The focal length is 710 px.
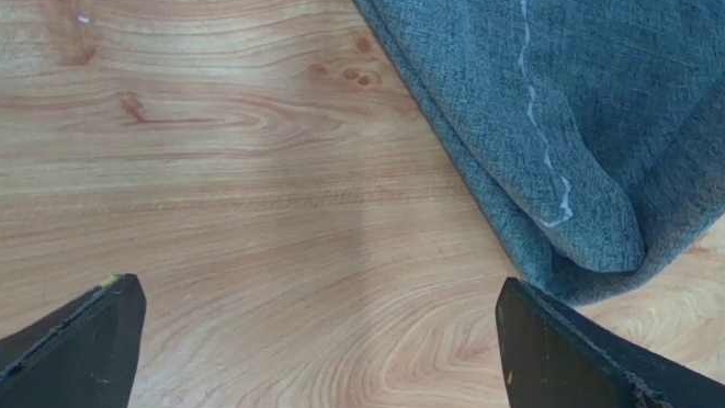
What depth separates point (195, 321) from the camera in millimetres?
205

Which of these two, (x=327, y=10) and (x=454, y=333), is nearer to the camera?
(x=327, y=10)

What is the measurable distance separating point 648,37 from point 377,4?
0.138 m

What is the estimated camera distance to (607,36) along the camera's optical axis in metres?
0.291

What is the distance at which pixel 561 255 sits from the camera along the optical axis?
10.55 inches

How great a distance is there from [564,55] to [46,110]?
0.190 metres

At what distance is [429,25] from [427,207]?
0.062 m

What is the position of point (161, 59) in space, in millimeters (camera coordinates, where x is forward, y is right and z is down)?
(196, -56, -40)

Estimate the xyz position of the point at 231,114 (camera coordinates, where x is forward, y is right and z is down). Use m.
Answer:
(0.208, -0.039, -0.026)

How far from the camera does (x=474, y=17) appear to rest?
0.837 feet

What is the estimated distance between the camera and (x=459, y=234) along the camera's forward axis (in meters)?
0.258

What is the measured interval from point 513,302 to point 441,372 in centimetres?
12.1

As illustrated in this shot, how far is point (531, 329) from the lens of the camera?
129 mm

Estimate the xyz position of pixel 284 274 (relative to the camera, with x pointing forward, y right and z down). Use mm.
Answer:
(220, -24, 22)

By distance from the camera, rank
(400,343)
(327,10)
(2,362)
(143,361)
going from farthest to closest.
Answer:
(400,343) → (327,10) → (143,361) → (2,362)

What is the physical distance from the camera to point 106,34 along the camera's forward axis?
18.8 centimetres

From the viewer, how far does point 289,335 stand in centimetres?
22.2

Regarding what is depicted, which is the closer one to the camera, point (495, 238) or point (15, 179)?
point (15, 179)

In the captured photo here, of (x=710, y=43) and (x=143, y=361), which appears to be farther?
(x=710, y=43)

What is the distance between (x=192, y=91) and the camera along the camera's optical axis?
20.2 cm

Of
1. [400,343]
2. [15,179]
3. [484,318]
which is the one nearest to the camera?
[15,179]

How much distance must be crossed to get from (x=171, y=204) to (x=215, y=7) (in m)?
0.058

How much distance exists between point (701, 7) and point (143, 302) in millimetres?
286
